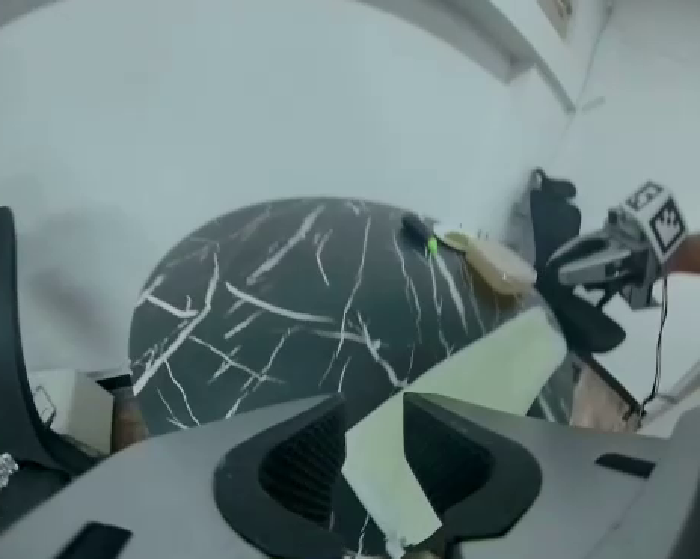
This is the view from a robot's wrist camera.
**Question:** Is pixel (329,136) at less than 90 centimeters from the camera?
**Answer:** Yes

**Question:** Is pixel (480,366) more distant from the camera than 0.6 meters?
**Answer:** No

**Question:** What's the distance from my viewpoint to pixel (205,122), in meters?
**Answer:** 0.468

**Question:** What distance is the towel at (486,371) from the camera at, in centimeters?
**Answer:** 25.4

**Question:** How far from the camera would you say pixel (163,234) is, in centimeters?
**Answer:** 59.6

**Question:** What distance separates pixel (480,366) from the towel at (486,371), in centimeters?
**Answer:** 1.0

